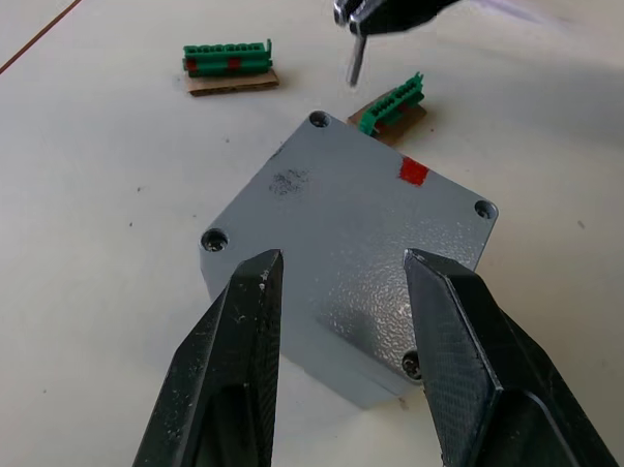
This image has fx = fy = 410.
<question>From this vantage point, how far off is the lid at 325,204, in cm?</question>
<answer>Depth: 13.4 centimetres.</answer>
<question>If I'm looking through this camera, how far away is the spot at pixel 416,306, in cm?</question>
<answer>The camera is 9.5 centimetres from the spot at pixel 416,306.</answer>
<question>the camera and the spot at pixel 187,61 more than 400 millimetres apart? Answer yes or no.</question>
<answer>no</answer>
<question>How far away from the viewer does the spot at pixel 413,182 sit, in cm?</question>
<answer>Estimated at 14.3 centimetres.</answer>
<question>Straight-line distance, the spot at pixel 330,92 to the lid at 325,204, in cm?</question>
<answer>About 13.0 centimetres apart.</answer>
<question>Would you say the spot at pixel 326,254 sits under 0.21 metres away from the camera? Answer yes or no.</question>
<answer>yes</answer>
